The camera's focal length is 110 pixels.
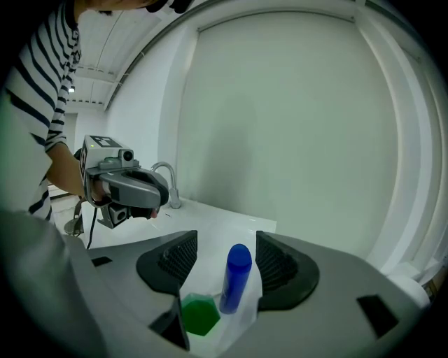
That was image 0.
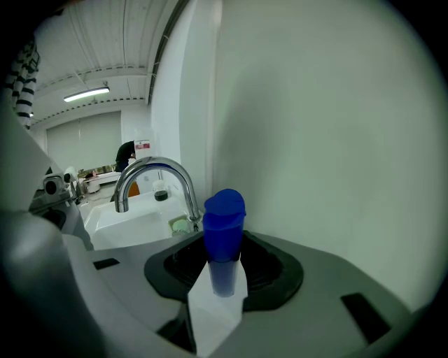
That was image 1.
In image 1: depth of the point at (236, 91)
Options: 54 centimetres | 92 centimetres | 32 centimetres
32 centimetres

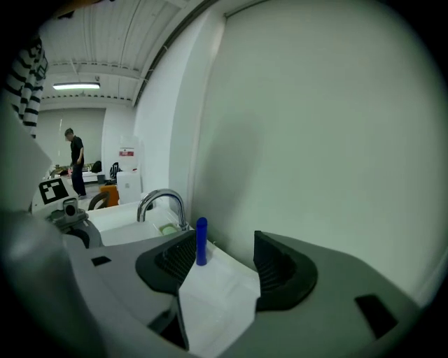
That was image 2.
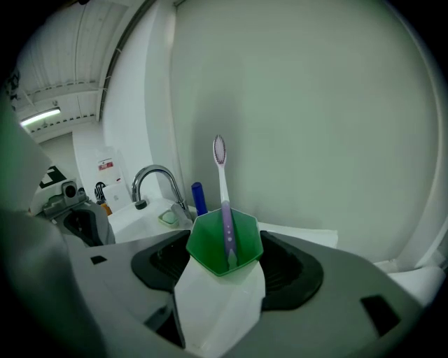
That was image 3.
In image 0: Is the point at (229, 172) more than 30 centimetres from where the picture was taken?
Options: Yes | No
Yes

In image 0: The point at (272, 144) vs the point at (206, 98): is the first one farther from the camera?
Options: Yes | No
No

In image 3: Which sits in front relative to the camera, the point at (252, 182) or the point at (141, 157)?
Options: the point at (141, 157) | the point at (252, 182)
the point at (252, 182)

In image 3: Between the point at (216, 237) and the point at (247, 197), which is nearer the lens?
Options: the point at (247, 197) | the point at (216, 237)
the point at (216, 237)

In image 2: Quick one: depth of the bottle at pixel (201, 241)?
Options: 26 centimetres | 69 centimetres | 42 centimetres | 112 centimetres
26 centimetres

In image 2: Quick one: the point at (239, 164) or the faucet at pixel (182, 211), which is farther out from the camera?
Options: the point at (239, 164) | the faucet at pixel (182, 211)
the point at (239, 164)

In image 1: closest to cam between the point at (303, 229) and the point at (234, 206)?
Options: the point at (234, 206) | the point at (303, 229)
the point at (234, 206)

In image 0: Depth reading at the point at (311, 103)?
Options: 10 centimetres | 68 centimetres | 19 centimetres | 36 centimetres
36 centimetres

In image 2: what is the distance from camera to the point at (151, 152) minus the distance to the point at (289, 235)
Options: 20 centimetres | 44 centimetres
44 centimetres

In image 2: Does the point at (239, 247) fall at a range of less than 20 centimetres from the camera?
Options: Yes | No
No

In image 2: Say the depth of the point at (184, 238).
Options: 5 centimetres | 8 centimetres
8 centimetres

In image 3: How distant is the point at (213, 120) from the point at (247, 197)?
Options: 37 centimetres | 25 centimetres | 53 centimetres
37 centimetres

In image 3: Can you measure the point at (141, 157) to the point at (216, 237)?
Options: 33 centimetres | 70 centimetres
70 centimetres

